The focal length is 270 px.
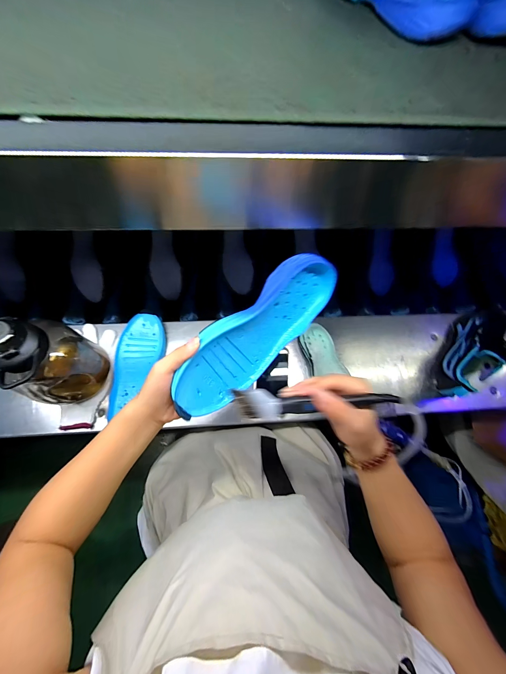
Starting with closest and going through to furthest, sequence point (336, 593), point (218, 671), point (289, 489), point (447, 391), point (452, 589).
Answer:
1. point (218, 671)
2. point (336, 593)
3. point (452, 589)
4. point (289, 489)
5. point (447, 391)

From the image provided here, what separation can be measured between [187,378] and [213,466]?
0.792 feet

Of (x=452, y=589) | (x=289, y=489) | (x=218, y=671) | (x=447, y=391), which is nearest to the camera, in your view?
(x=218, y=671)

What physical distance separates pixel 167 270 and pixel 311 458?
55.2 cm

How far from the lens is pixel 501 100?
0.310m

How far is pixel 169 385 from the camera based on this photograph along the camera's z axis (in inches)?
11.96

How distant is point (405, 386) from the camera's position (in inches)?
24.65

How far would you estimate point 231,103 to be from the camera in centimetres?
27.8

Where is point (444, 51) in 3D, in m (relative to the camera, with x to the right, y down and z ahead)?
(0.235, -0.352, 0.328)

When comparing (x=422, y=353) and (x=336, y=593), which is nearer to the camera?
(x=336, y=593)

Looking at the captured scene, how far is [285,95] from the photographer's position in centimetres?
28.5

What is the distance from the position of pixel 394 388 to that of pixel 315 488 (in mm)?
309

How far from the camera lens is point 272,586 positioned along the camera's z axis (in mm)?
185

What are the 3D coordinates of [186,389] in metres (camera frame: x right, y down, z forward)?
(-0.078, 0.062, 0.314)

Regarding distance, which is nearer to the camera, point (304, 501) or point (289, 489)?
point (304, 501)

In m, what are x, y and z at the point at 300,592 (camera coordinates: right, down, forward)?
(0.034, 0.179, 0.187)

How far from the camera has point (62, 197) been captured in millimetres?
432

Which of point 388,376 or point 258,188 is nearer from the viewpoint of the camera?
point 258,188

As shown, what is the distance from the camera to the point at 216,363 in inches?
13.25

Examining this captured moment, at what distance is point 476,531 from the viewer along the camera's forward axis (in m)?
0.781

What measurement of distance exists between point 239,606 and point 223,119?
1.326 ft

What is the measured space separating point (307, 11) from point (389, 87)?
0.181 m

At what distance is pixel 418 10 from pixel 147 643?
2.170ft
